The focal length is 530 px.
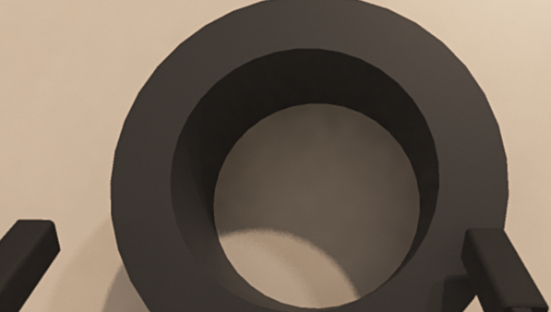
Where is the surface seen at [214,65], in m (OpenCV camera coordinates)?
(-0.018, -0.028, 0.161)

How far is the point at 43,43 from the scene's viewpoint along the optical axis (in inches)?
9.03

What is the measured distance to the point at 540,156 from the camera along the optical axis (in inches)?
7.34

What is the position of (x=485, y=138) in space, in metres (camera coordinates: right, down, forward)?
(0.058, -0.005, 0.143)

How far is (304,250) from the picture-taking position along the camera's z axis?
0.626ft

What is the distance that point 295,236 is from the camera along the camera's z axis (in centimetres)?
19.2

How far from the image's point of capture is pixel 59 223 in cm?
20.7

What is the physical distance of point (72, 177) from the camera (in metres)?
0.212

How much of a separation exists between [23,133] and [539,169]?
0.200 metres

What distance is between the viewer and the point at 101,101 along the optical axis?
8.59 inches

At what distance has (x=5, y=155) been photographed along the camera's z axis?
0.218 m

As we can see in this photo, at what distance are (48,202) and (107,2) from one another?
88mm

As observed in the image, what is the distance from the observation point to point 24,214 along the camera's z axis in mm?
211

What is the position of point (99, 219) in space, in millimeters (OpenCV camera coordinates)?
(-67, 24, 205)

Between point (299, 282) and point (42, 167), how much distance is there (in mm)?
112
